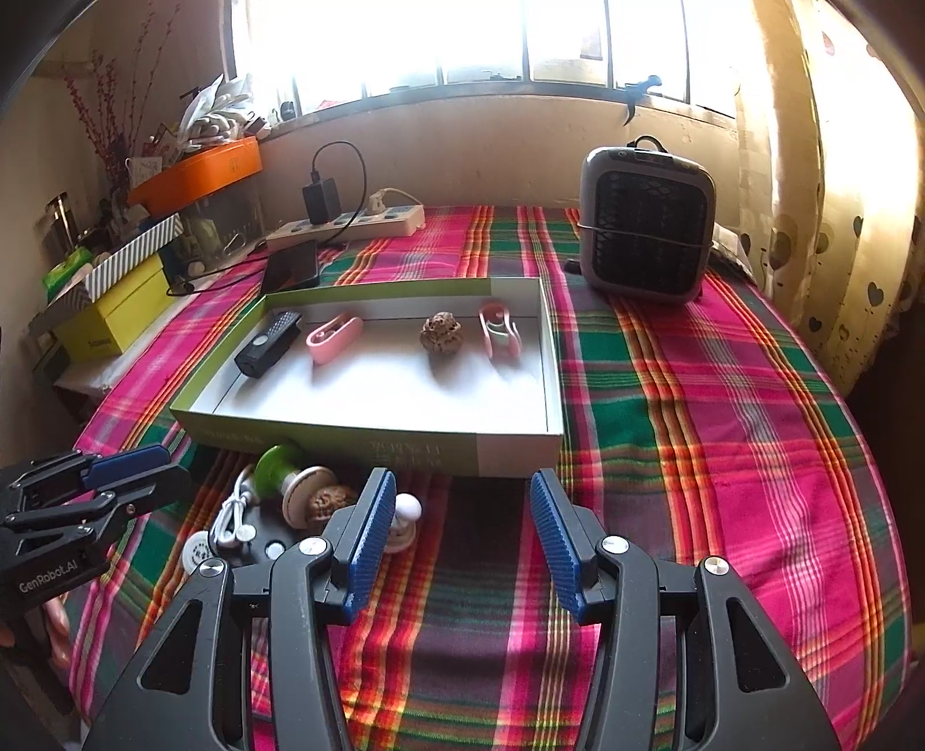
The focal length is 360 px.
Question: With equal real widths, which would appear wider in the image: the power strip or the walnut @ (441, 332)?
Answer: the walnut

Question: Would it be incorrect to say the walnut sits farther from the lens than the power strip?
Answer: yes

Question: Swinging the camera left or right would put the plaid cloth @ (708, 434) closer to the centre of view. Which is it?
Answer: right

